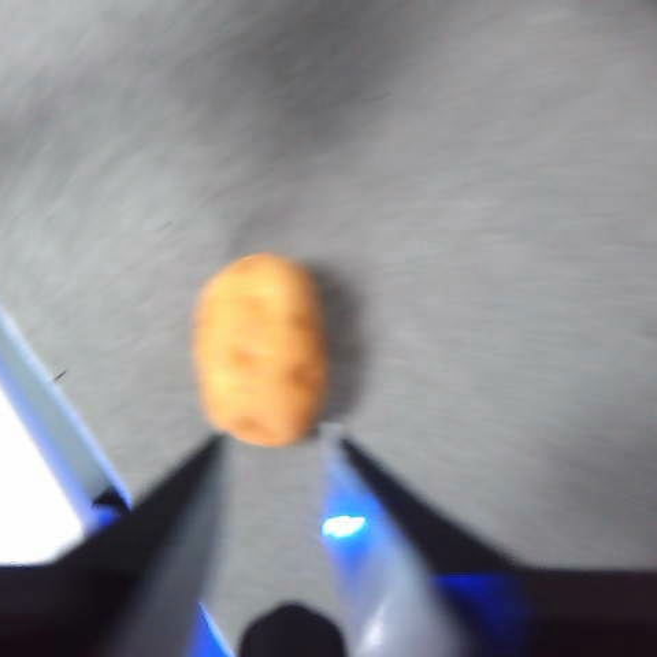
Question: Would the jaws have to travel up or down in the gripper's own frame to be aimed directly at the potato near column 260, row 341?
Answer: down

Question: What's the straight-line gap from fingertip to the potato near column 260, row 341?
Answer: 15.3cm

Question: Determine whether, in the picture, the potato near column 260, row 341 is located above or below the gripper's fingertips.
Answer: above

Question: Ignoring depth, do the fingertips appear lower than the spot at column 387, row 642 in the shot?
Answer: no

